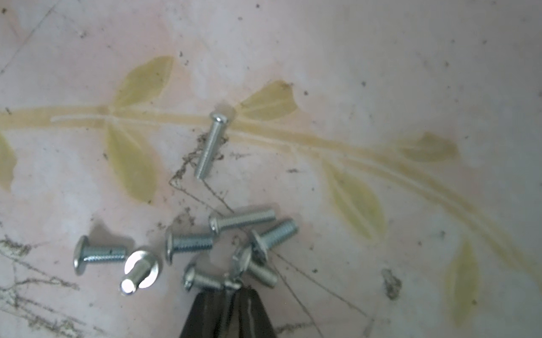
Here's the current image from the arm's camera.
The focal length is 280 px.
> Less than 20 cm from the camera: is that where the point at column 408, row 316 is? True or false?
True.
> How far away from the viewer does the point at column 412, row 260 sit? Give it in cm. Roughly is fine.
11 cm.
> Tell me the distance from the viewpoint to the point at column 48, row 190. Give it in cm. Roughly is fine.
9 cm.
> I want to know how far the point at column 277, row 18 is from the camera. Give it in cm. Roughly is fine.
10 cm.
